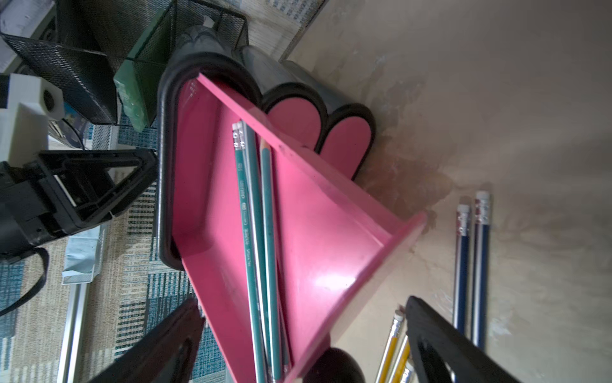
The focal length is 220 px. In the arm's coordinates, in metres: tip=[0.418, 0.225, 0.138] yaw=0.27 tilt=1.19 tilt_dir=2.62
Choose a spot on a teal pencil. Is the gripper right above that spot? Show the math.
Teal pencil: pixel (239, 145)
Where the gripper would land: (451, 289)
Error right in the image ≈ -0.052 m
Error up in the image ≈ 0.090 m
Image right, in the arm's axes = (cos(yaw), sin(yaw)) = (cos(0.27), sin(0.27)) = (0.964, 0.267)
Image up, in the arm's axes = (-sin(yaw), cos(yaw)) = (-0.267, 0.964)
Move = error right * image right + error up * image up = -0.052 * (0.964, 0.267) + 0.090 * (-0.267, 0.964) = (-0.074, 0.073) m
Target = tip + move = (0.418, 0.225) + (-0.074, 0.073) = (0.344, 0.298) m
Distance to move = sqrt((-0.074)^2 + 0.073^2) = 0.104 m
Lined up (within 0.02 m)? 0.104 >= 0.02, so no
